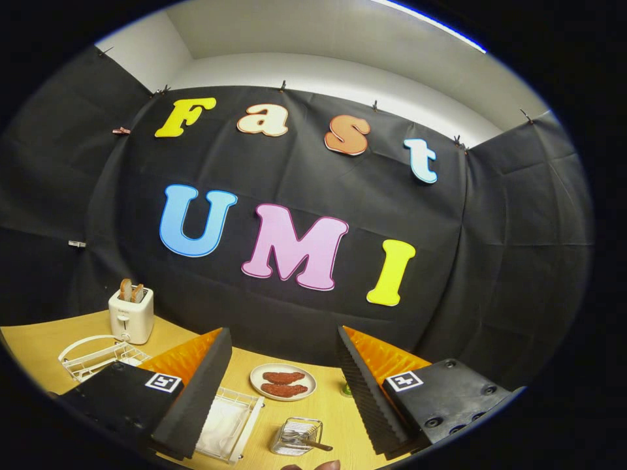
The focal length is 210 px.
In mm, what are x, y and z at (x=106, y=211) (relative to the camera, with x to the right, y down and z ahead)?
(-983, -148, 663)

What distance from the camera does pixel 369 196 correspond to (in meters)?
0.83

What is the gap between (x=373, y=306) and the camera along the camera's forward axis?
2.575 feet

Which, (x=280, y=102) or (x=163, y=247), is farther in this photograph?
(x=280, y=102)

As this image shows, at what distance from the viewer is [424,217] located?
850 mm

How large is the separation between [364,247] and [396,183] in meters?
0.35

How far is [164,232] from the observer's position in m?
0.71

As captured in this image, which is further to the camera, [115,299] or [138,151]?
[138,151]

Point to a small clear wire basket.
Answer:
(297, 436)

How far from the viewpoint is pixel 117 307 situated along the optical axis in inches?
14.45

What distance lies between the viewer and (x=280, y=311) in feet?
2.42

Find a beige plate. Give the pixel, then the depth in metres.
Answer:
(283, 382), 0.478 metres

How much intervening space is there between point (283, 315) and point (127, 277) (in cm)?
74.2

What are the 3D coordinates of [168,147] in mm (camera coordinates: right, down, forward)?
(-653, -486, 750)

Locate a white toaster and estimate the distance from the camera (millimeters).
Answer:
(131, 314), 389 millimeters

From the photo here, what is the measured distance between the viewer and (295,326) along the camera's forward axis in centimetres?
73.8

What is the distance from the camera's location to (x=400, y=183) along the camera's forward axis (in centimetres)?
85.0

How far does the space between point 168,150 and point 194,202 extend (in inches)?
14.22

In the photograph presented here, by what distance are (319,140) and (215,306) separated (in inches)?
34.80

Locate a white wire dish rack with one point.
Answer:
(250, 411)

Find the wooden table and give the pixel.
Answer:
(40, 346)

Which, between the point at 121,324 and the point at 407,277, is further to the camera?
the point at 407,277
